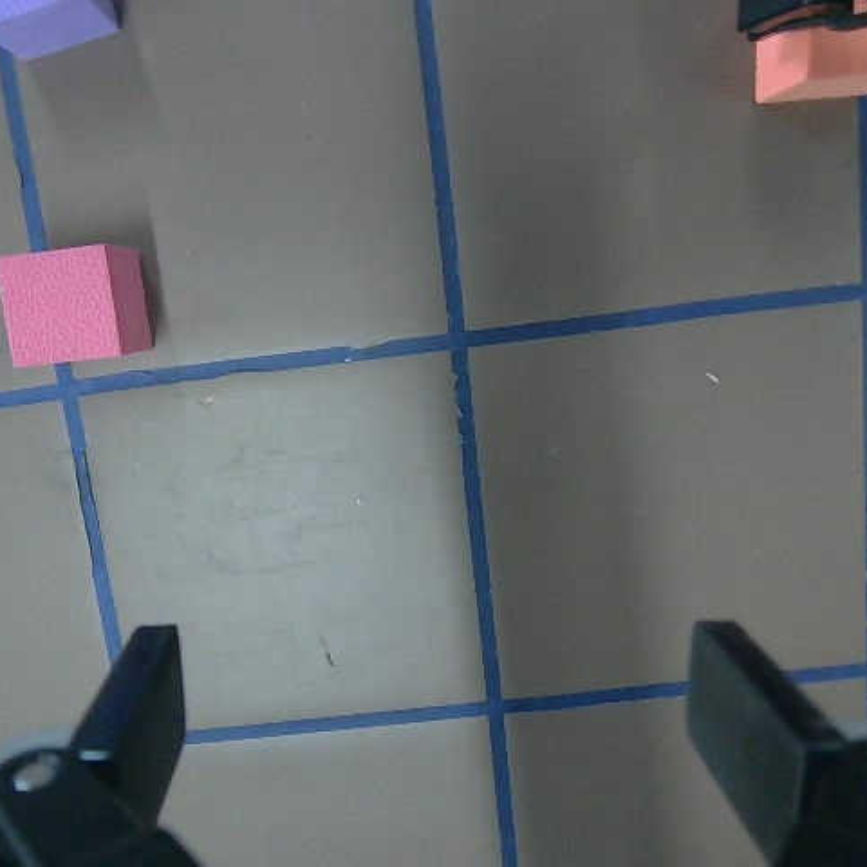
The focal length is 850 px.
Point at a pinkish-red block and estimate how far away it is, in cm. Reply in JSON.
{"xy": [73, 302], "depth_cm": 44.6}
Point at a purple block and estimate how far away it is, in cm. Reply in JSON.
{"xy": [31, 27], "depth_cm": 43.9}
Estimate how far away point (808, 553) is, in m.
0.52
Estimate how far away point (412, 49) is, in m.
0.47
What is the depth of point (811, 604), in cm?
52.6
